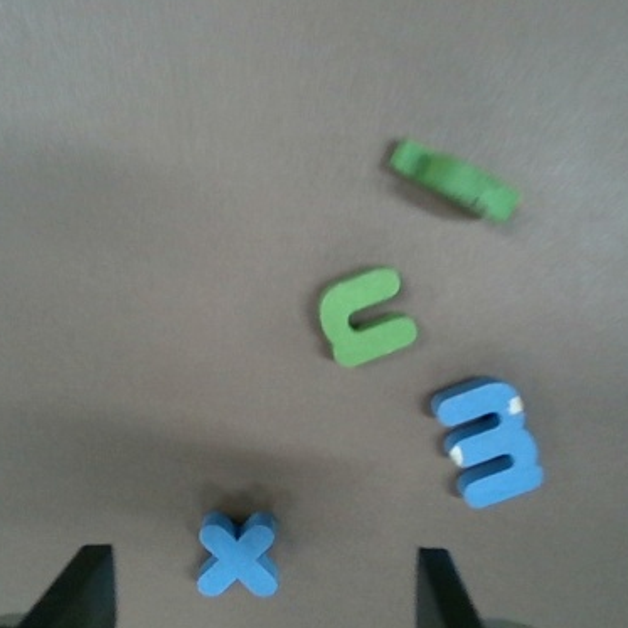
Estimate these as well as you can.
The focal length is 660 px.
Prompt: the green u-shaped letter located at (339, 314) less than 3.5 cm from the end effector fingertips
1) No 2) Yes
Response: 1

